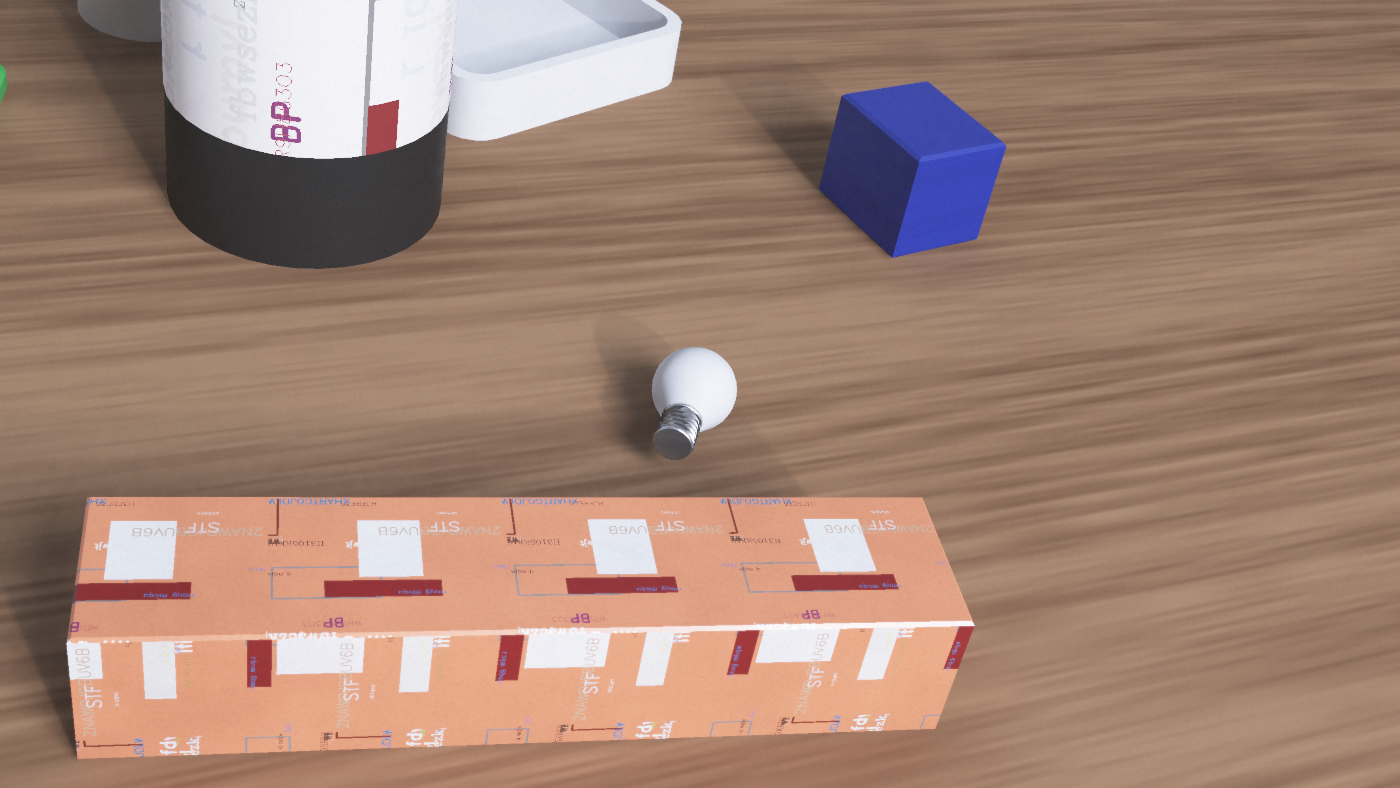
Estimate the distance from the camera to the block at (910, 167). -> Approx. 564 mm
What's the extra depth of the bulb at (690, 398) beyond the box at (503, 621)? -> Approx. 104 mm
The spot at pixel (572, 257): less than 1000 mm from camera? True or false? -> True
